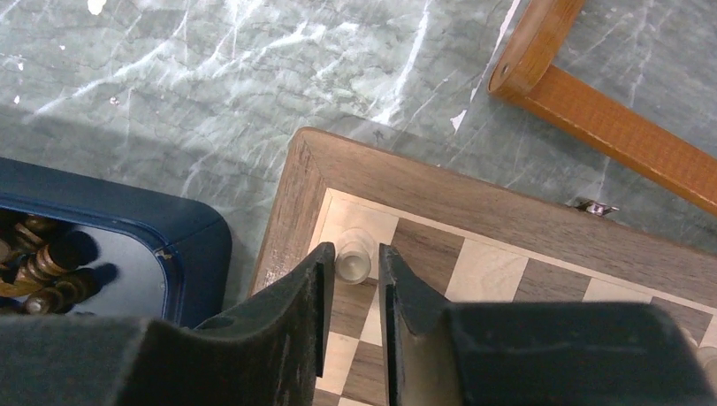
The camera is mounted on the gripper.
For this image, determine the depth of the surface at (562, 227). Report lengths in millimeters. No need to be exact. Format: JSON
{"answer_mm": 167}
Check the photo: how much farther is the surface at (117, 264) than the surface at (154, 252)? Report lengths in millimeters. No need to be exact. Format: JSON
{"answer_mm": 63}
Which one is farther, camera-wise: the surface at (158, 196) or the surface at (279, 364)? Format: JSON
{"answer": "surface at (158, 196)"}
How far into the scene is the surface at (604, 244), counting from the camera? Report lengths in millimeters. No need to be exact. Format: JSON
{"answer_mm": 168}
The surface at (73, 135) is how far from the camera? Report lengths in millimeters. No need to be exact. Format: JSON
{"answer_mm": 192}
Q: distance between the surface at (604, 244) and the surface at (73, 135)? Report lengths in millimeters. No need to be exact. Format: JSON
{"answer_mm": 257}
